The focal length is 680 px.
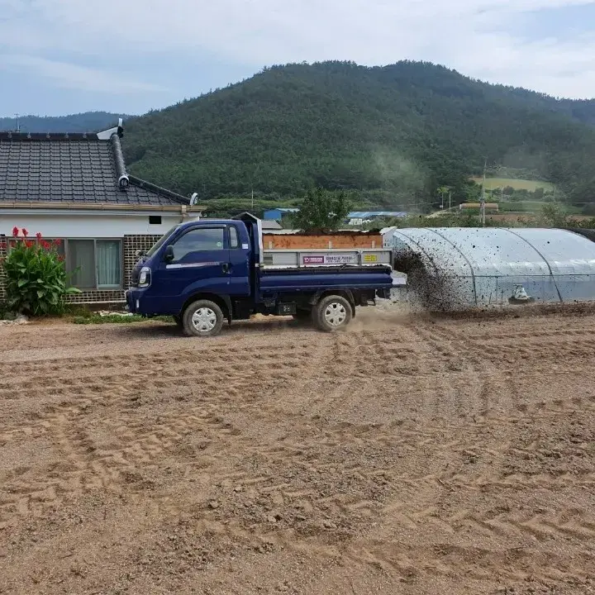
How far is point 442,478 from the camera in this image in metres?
5.24

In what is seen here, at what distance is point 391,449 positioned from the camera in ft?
19.2

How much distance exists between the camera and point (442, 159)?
67.4 m

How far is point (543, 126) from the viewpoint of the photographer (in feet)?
203

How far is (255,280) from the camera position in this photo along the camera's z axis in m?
12.0

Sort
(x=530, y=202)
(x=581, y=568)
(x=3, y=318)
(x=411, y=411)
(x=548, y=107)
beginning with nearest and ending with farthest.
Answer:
(x=581, y=568) → (x=411, y=411) → (x=3, y=318) → (x=530, y=202) → (x=548, y=107)

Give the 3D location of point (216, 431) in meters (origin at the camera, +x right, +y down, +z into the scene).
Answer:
(-0.77, 1.27, 6.38)

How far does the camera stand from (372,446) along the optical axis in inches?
234

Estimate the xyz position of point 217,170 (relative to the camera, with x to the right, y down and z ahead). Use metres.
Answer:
(-8.86, -14.10, 75.06)

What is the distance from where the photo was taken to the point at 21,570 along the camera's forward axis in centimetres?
394

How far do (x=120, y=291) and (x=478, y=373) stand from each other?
10488mm

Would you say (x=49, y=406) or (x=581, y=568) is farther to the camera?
(x=49, y=406)

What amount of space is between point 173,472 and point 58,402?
8.73 feet

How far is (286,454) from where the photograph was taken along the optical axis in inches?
225

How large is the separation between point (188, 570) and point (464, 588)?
1566 millimetres

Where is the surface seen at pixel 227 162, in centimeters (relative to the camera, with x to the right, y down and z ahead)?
(-795, -1538, 7688)

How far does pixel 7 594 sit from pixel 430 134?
74.1 meters

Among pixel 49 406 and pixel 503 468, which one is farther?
pixel 49 406

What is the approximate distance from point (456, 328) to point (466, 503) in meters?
7.73

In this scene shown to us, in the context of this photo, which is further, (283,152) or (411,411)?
(283,152)

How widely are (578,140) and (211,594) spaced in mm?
61960

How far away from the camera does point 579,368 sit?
8992 mm

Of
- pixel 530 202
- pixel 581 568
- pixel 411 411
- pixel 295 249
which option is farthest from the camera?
pixel 530 202
